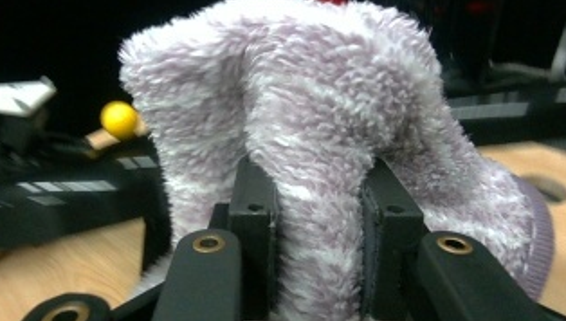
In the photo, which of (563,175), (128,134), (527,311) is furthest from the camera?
(563,175)

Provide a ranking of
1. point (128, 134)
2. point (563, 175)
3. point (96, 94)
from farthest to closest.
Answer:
point (96, 94) → point (563, 175) → point (128, 134)

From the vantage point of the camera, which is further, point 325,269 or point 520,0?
point 520,0

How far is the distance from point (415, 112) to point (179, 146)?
6.0 centimetres

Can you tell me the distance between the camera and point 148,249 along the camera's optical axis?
0.387 m

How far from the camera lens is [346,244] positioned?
0.084 meters

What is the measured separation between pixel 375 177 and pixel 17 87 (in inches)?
14.04

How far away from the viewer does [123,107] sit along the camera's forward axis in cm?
34.9

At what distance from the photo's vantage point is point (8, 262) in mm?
394

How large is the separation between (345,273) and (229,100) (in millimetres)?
47

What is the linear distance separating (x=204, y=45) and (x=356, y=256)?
0.058 metres

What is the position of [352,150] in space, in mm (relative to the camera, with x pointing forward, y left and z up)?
(92, -16, 2)

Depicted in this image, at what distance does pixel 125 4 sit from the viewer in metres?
1.202

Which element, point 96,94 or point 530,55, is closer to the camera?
point 96,94

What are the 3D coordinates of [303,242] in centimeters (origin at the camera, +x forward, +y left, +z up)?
(8.4, -0.4, -1.7)

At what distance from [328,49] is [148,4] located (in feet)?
4.456

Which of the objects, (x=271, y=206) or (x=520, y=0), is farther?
(x=520, y=0)

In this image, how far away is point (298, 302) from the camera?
83mm

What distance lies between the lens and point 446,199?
0.390 ft

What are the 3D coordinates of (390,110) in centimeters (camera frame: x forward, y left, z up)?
(9.3, -2.5, 1.2)

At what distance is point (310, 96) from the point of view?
0.292ft

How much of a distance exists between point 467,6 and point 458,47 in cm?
18.9

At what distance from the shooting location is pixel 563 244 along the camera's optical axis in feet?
1.201
